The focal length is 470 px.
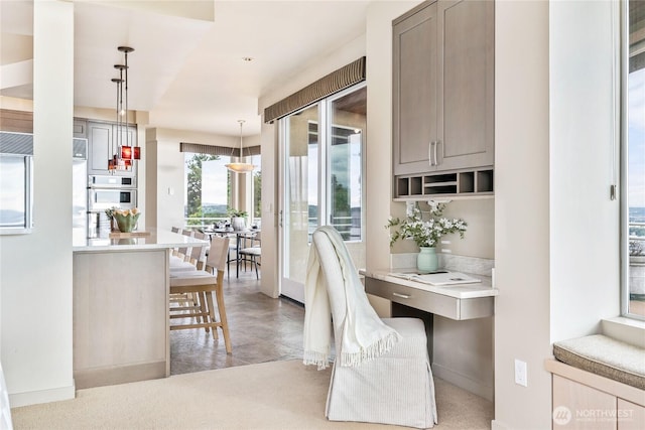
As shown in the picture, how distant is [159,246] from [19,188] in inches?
80.8

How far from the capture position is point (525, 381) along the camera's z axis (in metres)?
2.16

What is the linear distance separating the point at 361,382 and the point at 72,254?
73.8 inches

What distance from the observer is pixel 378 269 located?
3.23 meters

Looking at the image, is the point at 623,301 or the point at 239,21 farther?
the point at 239,21

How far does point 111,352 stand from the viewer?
9.93 feet

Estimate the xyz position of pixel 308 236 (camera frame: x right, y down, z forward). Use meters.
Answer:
(-0.16, 0.24, 5.36)

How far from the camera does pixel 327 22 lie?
371 cm

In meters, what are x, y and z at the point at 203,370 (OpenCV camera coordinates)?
(-0.84, 1.09, 3.28)

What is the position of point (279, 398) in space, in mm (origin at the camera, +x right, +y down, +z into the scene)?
(-254, 1086, 2770)

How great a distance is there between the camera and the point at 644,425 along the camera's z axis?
5.53 ft

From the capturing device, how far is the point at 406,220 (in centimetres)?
322

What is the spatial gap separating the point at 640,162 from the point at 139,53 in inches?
141

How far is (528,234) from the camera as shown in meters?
2.15

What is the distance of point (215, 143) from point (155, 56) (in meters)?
5.45

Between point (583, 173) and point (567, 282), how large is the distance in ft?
1.64

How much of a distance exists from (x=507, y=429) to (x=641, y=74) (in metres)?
1.76

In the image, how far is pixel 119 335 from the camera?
3.04 m

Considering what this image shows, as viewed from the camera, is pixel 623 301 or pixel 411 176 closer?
pixel 623 301

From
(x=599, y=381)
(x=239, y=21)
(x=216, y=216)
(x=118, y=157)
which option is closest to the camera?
(x=599, y=381)

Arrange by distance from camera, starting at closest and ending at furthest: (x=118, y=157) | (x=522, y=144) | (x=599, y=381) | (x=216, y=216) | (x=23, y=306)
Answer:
(x=599, y=381)
(x=522, y=144)
(x=23, y=306)
(x=118, y=157)
(x=216, y=216)

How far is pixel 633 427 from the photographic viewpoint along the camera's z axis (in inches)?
67.5

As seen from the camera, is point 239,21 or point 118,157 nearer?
point 239,21
